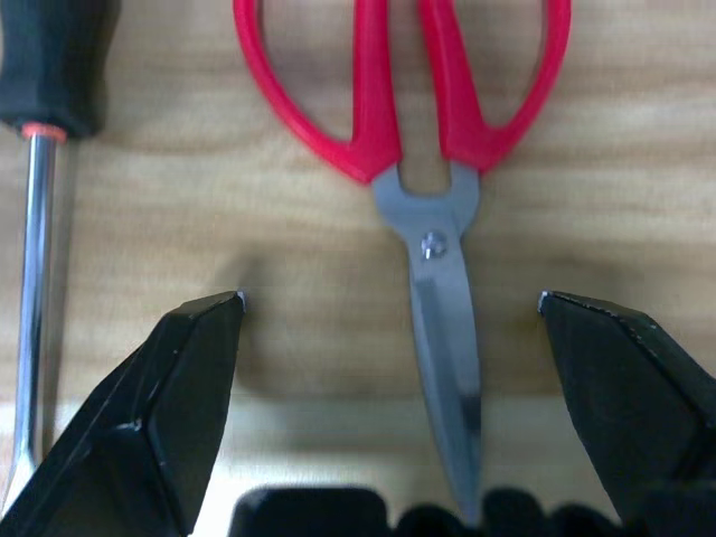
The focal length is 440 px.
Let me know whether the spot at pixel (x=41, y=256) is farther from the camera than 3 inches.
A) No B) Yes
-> B
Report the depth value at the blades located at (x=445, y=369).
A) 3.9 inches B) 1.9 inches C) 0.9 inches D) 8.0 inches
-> A
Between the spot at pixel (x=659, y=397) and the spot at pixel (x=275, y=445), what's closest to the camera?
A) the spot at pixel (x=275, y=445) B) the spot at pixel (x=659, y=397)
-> B
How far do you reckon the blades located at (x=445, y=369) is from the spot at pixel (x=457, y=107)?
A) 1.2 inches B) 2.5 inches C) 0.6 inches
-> B
